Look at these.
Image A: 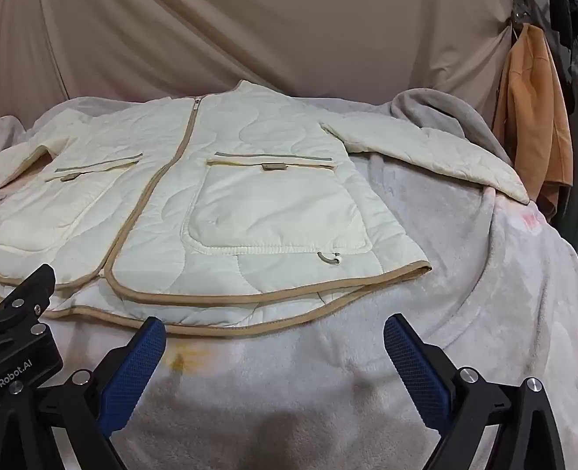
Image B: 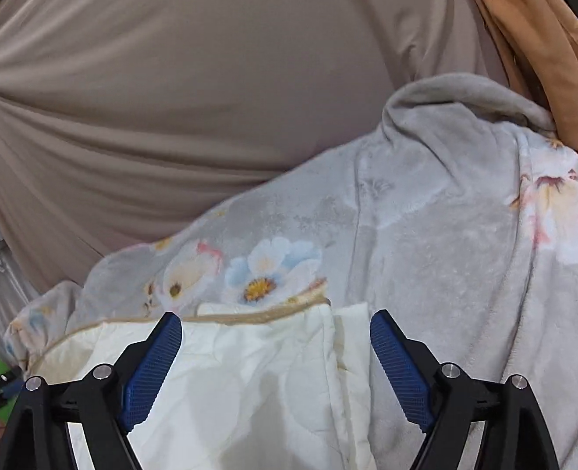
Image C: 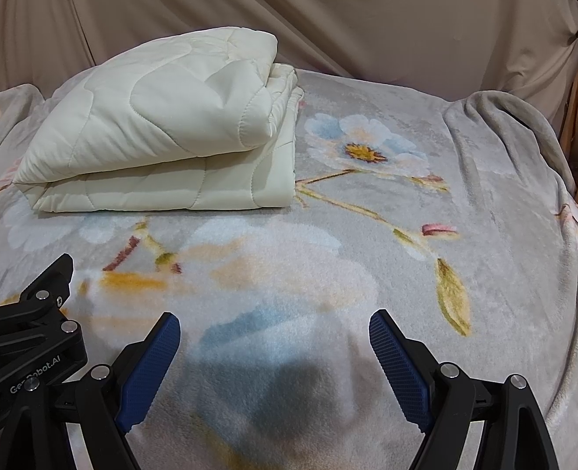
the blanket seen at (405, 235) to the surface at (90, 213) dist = 268 mm.
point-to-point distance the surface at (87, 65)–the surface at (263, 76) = 630 mm.
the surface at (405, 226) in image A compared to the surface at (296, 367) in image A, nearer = The surface at (296, 367) in image A.
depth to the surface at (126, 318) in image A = 139 mm.
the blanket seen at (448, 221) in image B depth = 303 mm.
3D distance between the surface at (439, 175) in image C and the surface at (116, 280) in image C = 346 mm.
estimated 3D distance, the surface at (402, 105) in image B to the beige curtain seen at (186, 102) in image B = 429 mm.
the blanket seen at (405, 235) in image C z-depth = 209 mm.
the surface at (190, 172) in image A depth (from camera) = 282 mm.
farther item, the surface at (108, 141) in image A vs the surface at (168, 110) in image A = The surface at (168, 110) in image A.
